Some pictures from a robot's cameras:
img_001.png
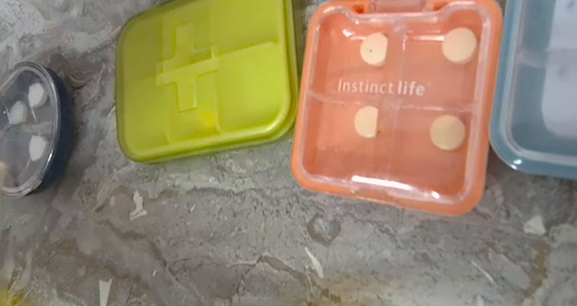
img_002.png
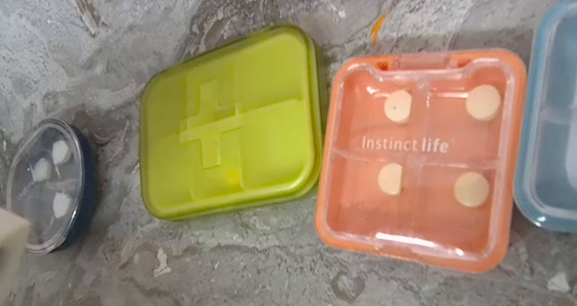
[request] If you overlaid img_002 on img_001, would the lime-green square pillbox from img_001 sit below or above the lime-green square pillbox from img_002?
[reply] Above
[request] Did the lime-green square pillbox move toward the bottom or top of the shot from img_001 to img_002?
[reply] Bottom
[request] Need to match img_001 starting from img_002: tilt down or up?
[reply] Down
